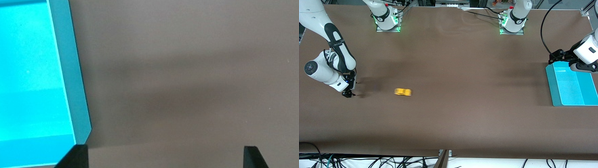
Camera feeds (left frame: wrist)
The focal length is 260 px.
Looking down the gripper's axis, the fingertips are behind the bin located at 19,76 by 328 millimetres.
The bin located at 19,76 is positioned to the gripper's left.
